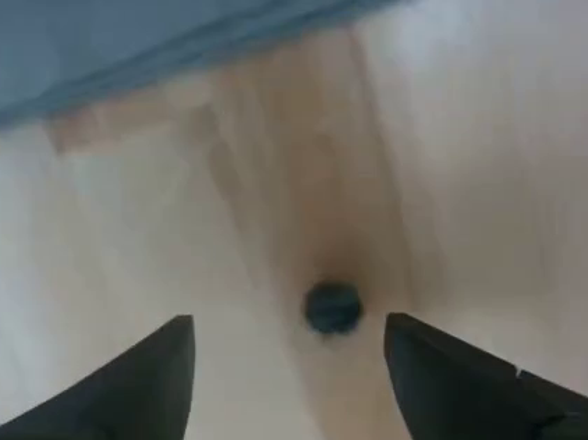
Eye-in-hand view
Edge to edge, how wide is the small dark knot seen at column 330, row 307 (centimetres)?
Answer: 1.5 centimetres
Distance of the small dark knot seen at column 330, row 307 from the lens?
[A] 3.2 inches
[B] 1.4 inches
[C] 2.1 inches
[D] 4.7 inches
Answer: D
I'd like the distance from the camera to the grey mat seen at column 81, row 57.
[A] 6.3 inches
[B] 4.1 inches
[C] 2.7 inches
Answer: B
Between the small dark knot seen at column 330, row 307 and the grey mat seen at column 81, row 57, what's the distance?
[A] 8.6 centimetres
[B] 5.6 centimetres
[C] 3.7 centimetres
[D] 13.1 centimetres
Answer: A
